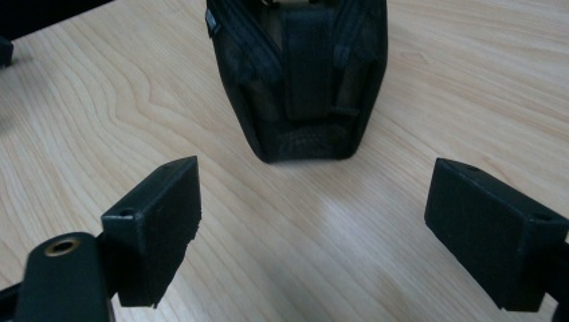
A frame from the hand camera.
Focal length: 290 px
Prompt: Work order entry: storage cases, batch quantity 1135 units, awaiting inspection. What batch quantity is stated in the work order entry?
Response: 1135 units

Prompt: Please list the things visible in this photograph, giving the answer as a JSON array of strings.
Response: ["black fabric pouch or bag", "light wood-grain surface", "two dark gripper fingers", "dark object at the left edge"]

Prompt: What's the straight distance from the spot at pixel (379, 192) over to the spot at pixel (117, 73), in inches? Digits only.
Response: 8.9

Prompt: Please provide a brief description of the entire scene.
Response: The photograph shows a light wood-grain surface viewed from above at an angle. A black fabric item resembling a pouch or bag, with straps and a mesh-like section, lies near the top centre. Two dark gripper fingers extend into view from the lower left and lower right.

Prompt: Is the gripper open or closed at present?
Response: The gripper is open.

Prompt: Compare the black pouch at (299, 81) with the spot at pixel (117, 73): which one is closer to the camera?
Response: black pouch at (299, 81)

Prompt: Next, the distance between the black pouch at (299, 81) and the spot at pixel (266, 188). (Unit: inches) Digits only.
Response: 2.5

